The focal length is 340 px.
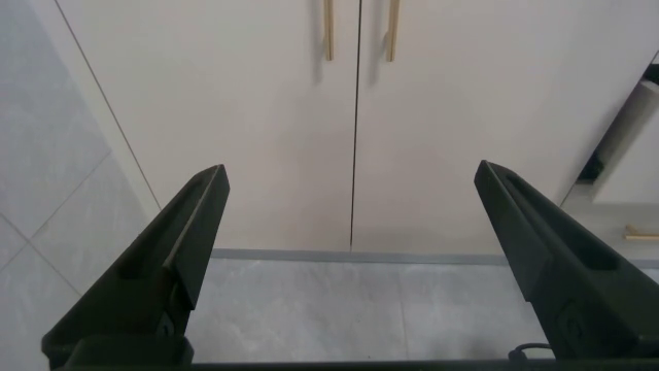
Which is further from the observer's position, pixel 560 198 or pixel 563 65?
pixel 560 198

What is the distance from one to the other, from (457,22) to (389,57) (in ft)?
0.30

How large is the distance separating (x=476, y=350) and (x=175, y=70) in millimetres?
763

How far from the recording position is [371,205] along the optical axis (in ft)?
2.14

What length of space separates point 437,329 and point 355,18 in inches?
25.22

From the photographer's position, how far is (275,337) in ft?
2.36

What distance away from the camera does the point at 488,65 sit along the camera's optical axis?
1.489 feet

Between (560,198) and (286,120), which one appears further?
(560,198)

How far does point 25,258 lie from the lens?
0.44 meters

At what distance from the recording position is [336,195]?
63.6 centimetres

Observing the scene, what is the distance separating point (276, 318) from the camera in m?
0.75

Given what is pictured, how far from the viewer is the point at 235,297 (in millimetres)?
797

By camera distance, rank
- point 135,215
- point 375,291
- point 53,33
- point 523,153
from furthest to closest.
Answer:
point 375,291
point 135,215
point 523,153
point 53,33

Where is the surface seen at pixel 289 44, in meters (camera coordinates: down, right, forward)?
(-0.190, -0.050, 0.443)

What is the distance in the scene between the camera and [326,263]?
34.37 inches

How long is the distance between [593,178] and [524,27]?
0.33m

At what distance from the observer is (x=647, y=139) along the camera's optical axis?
0.49 meters

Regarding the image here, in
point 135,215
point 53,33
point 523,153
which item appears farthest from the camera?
point 135,215

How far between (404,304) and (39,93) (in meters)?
0.76

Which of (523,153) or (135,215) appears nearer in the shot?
(523,153)

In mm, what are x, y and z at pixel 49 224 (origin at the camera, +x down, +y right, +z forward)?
(51, -397, 476)

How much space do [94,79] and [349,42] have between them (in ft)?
1.24

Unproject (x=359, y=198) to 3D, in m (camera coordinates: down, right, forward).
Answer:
(0.019, 0.062, 0.640)
